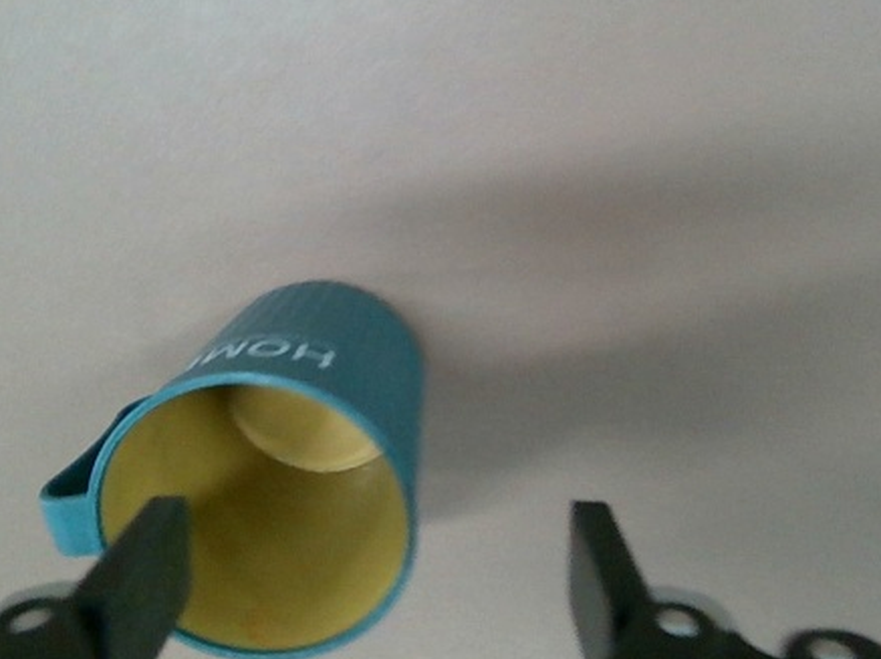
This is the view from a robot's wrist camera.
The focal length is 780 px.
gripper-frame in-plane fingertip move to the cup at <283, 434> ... left by 4.4 centimeters / down by 2.2 centimeters
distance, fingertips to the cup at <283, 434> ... 12.6 centimeters
